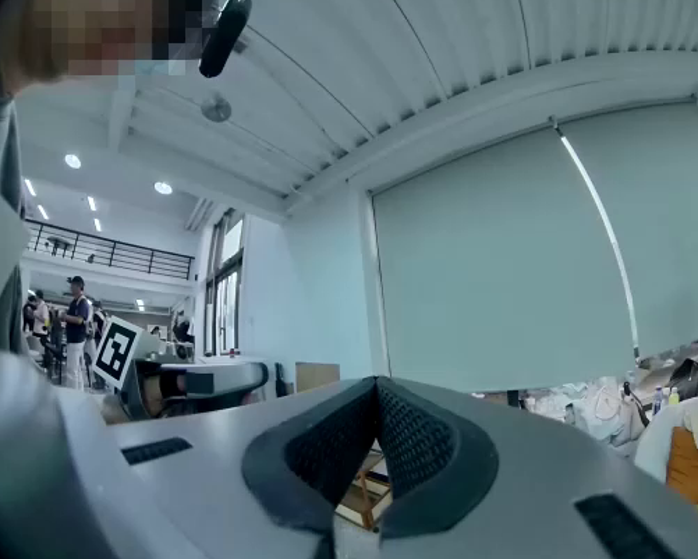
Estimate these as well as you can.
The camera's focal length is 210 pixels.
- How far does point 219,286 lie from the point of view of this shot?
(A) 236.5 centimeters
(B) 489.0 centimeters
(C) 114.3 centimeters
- B
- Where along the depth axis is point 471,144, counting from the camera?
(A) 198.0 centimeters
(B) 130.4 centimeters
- B
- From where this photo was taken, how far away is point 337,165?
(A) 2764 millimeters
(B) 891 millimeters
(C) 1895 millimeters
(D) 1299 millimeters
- C
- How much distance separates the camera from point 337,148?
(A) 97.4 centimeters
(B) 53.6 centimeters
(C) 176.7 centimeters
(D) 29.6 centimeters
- C
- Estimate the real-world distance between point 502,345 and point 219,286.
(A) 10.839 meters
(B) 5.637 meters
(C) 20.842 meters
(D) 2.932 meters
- B
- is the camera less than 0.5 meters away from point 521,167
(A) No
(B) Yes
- A
